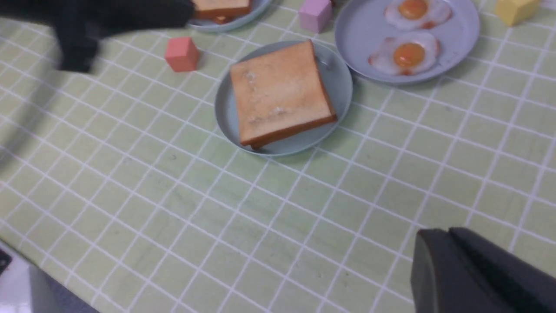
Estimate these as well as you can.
* **distance from camera to the plate located at (341, 85):** 53.4 centimetres
* **d(the plate located at (341, 85), point (1, 74)):** 63.3 centimetres
* **distance camera to point (28, 268):** 50.8 centimetres
